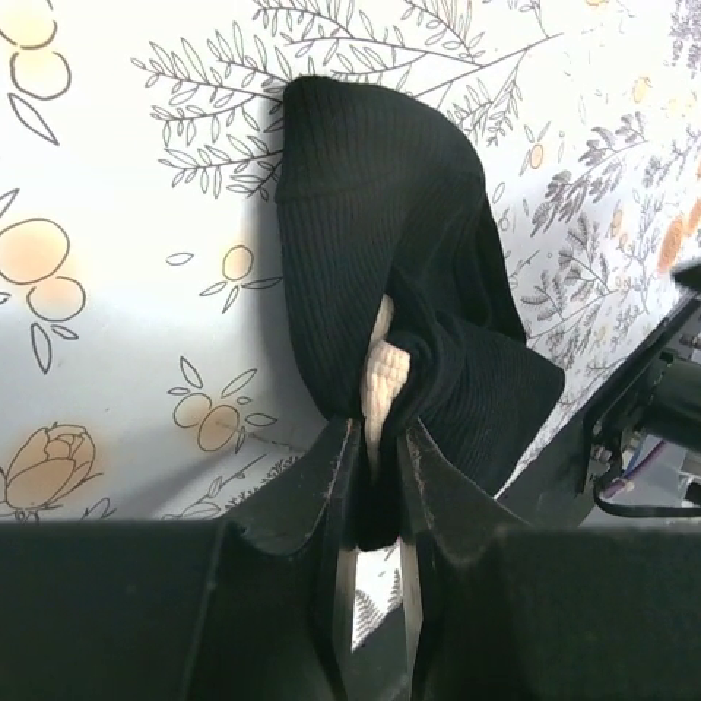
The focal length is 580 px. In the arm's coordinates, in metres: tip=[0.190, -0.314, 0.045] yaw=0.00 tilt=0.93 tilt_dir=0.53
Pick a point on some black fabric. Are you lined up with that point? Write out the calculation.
Black fabric: pixel (383, 203)
Spot straight below the gripper: (310, 392)
Offset right in the picture ≈ 0.012 m
Offset up in the picture ≈ 0.054 m
Picture right, in the arm's axes = (cos(yaw), sin(yaw)) = (cos(0.00), sin(0.00)) = (1.000, 0.000)
Picture up, in the arm's axes = (-sin(yaw), cos(yaw)) = (0.000, 1.000)
Move = offset right × picture right + offset up × picture up = 0.012 × (1.000, 0.000) + 0.054 × (0.000, 1.000) = (0.012, 0.054) m
New position = tip + move = (0.190, -0.314) + (0.012, 0.054) = (0.202, -0.260) m
Distance to move = √(0.012² + 0.054²) = 0.055 m
Lined up (within 0.02 m)? 0.055 ≥ 0.02, so no
